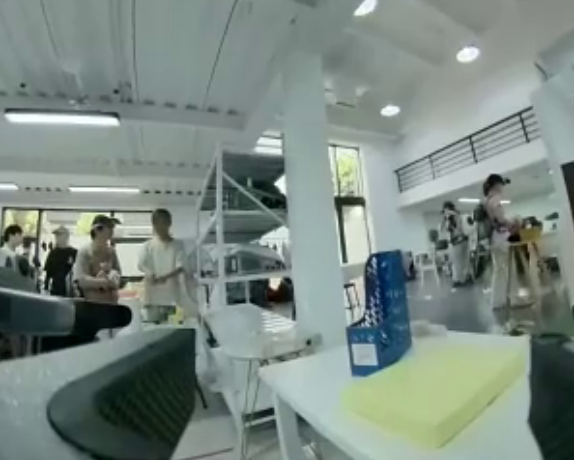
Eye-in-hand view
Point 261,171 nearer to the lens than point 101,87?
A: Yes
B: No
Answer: A
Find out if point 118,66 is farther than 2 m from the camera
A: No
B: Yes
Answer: B
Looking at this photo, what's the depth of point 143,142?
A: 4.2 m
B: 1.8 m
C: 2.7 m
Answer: A
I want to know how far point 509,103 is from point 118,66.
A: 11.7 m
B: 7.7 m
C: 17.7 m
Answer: B
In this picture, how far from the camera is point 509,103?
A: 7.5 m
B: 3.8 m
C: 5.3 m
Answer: C
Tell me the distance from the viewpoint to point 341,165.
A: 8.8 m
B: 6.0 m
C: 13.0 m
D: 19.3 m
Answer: A
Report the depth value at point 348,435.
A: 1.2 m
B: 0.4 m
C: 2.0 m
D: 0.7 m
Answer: B
